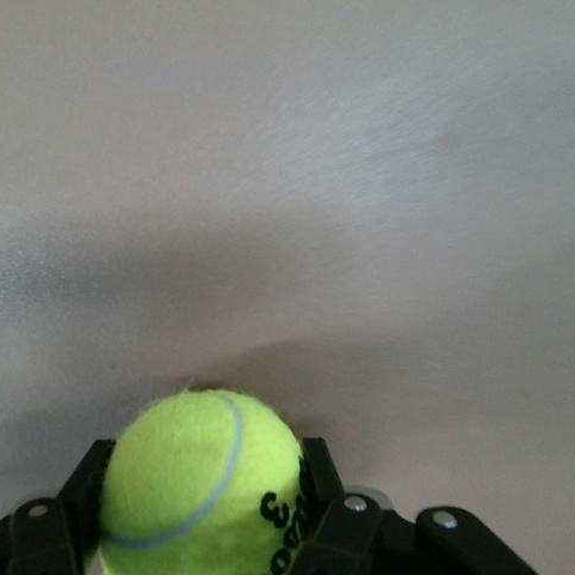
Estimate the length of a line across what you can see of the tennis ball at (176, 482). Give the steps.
Real size ≈ 5.7 cm
Opposite edges: (104, 482), (309, 482)
Apparent size = 309 - 104 = 205 px
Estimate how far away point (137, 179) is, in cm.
17.0
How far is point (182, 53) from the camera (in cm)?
16.3
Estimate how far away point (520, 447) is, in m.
0.183
